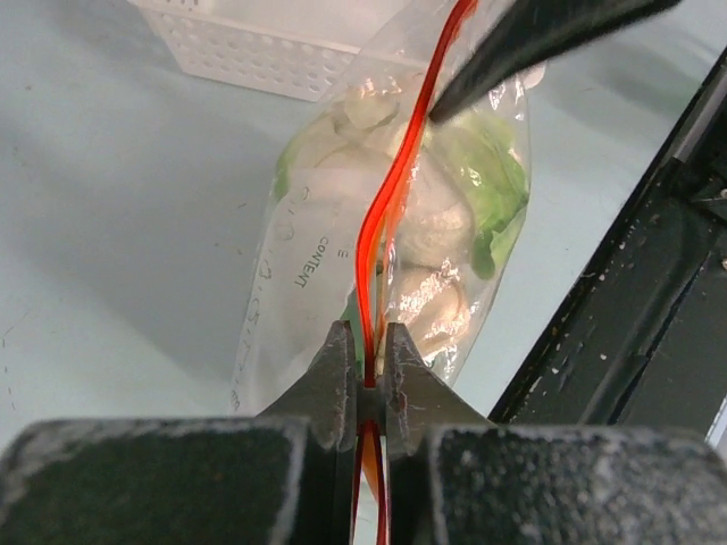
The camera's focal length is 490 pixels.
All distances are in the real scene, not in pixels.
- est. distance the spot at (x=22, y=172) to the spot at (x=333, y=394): 415 mm.
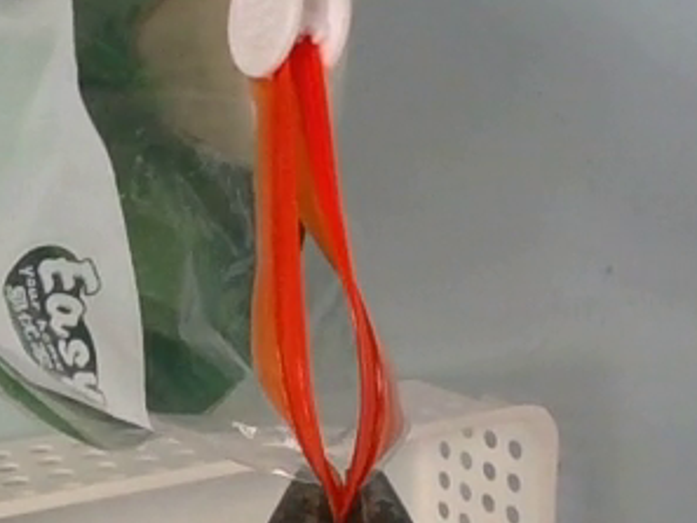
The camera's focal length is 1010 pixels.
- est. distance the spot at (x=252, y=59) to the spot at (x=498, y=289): 367 mm.
